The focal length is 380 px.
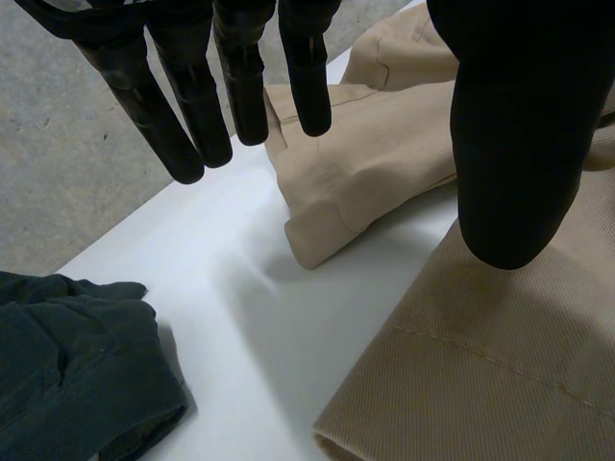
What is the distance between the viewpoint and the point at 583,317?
8.8 cm

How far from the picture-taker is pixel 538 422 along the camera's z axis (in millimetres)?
73

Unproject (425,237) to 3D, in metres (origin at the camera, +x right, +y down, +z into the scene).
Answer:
(0.048, 0.002, 0.156)

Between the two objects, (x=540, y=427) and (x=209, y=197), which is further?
(x=209, y=197)

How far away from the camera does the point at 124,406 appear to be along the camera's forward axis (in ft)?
0.454

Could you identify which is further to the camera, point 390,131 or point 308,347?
point 390,131

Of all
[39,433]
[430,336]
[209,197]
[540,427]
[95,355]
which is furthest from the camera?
[209,197]

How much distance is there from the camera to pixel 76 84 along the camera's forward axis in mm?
471

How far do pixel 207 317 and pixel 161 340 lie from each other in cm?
3.1

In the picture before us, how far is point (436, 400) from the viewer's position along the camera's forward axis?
82 mm

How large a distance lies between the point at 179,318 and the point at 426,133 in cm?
16.8

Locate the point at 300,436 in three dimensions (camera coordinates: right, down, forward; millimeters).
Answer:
(-3, 65, 121)

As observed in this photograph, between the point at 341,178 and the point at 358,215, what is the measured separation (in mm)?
31

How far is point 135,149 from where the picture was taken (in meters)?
0.521

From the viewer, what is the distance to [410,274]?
0.484 feet

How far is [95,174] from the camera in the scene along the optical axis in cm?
50.9

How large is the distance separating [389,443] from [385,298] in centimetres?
7.3

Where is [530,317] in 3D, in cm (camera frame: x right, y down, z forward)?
(5.4, 2.0, 9.1)

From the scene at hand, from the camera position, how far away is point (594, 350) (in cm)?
8.1

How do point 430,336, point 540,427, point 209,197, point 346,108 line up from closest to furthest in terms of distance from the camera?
point 540,427 → point 430,336 → point 346,108 → point 209,197

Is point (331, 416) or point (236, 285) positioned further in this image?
point (236, 285)

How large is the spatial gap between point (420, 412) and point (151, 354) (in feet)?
0.403
